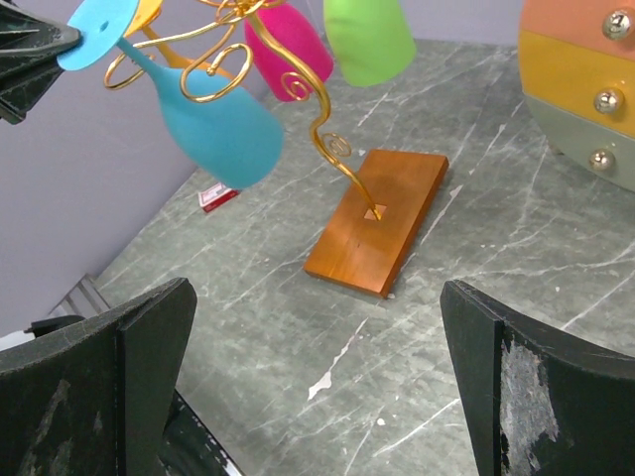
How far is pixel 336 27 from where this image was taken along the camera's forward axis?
41.2 centimetres

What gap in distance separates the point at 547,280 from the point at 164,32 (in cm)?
71.1

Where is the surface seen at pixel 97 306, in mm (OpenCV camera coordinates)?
(-370, 116, 737)

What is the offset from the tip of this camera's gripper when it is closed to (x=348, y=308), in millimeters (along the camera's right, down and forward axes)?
(39, 68, 375)

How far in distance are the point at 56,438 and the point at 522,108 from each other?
63.7 centimetres

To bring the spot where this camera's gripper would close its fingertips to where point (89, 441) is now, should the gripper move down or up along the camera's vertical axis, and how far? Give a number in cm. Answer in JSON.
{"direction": "down", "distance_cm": 2.3}

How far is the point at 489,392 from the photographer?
0.103 meters

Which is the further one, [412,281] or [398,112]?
[398,112]

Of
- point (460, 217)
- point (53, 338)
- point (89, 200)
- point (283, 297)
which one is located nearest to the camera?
point (53, 338)

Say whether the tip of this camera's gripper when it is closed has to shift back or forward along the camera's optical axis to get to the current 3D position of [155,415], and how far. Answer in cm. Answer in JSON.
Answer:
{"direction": "back", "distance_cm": 2.9}

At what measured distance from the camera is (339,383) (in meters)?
0.477

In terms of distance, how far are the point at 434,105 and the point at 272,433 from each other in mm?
514

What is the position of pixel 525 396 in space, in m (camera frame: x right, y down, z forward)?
(0.041, 0.031, 0.084)

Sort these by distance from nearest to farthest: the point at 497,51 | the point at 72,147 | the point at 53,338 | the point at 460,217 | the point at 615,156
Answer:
1. the point at 53,338
2. the point at 615,156
3. the point at 460,217
4. the point at 497,51
5. the point at 72,147

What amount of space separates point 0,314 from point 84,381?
0.815 meters

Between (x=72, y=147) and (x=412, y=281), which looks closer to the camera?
(x=412, y=281)

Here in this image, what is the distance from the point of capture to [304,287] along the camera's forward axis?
57.4 cm

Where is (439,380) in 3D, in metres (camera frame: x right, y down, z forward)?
(0.124, 0.145, 0.433)

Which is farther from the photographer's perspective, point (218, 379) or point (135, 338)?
point (218, 379)

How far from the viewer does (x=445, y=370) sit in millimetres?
434

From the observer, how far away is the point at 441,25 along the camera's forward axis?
0.727 metres

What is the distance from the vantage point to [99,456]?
92 millimetres

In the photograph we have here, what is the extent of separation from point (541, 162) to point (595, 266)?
15.6cm

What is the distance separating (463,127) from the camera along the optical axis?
608 millimetres

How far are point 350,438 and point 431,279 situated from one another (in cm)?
19.5

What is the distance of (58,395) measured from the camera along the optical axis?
78mm

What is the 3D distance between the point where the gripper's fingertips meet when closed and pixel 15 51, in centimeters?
27.3
